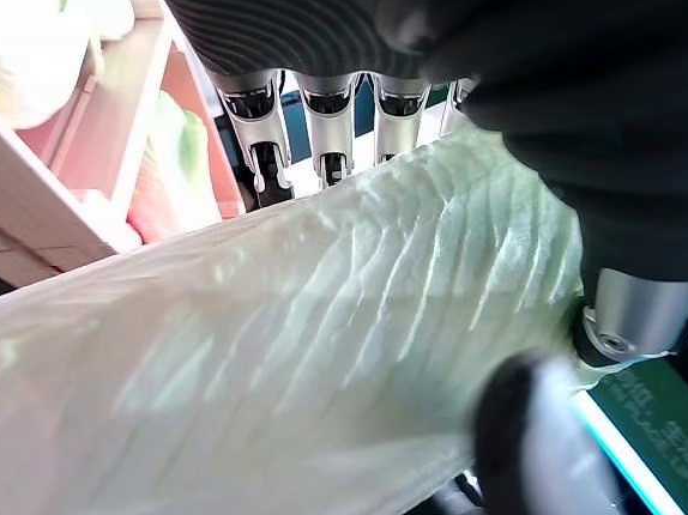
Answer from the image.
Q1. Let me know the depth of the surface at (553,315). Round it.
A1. 10 centimetres

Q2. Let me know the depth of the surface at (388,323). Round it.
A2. 9 centimetres

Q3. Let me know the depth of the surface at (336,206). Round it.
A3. 10 centimetres

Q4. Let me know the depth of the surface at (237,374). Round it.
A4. 8 centimetres

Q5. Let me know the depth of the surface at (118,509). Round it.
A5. 8 centimetres

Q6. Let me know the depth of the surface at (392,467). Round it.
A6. 9 centimetres

